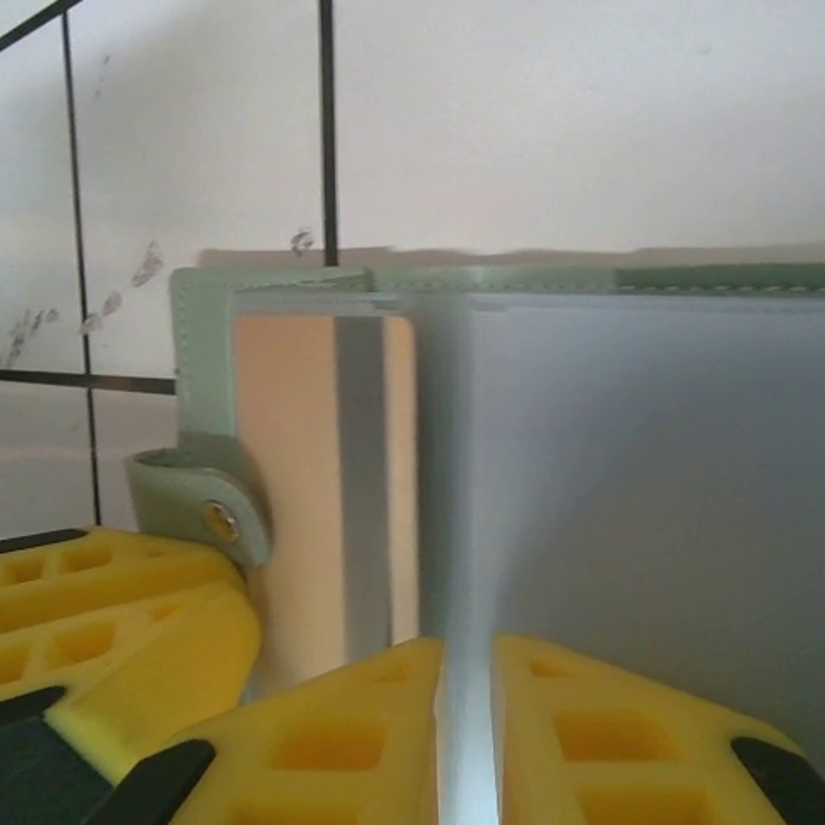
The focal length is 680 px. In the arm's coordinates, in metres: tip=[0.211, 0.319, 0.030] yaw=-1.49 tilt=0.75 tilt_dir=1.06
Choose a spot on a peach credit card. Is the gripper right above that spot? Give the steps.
Peach credit card: at (327, 382)
Where the gripper would land: (541, 628)
Offset right in the picture ≈ -0.035 m
Offset up in the picture ≈ 0.039 m
Picture right, in the arm's axes = (cos(yaw), sin(yaw)) = (cos(-1.49), sin(-1.49)) = (0.081, -0.997)
Picture up, in the arm's axes = (-sin(yaw), cos(yaw)) = (0.997, 0.081)
Move = offset right × picture right + offset up × picture up = -0.035 × (0.081, -0.997) + 0.039 × (0.997, 0.081) = (0.036, 0.038) m
Goal = tip + move = (0.211, 0.319) + (0.036, 0.038) = (0.247, 0.357) m
Distance to move = √(0.036² + 0.038²) = 0.052 m
Lined up (within 0.02 m)? 0.052 ≥ 0.02, so no
